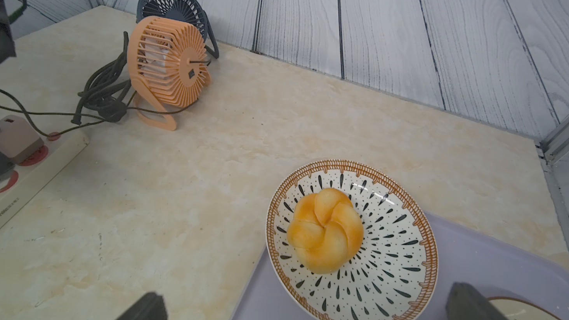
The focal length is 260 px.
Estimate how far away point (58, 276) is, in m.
0.287
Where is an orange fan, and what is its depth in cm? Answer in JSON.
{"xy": [166, 53], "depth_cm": 37.9}
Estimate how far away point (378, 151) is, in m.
0.435
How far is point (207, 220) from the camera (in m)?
0.340
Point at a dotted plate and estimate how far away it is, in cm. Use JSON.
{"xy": [368, 299], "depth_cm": 28.1}
